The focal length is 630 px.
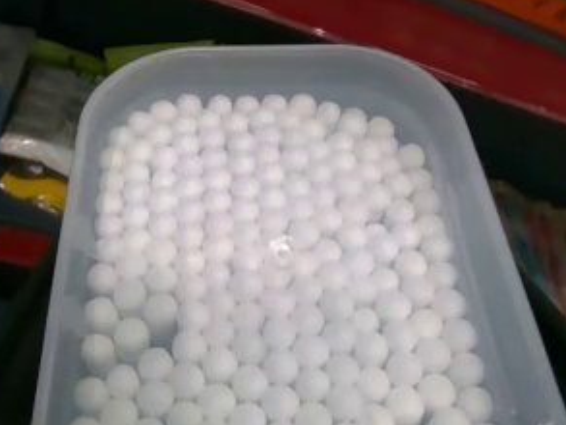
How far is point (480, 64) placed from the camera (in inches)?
17.62

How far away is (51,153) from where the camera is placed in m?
0.694

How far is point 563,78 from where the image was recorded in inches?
18.35

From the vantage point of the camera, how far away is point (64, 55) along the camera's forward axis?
799mm

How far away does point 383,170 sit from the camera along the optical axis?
0.387 feet

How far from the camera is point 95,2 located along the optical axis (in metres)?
0.793

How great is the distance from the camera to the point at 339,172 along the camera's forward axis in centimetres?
11.7

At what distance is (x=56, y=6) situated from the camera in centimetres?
79.5

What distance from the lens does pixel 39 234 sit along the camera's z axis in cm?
68.4
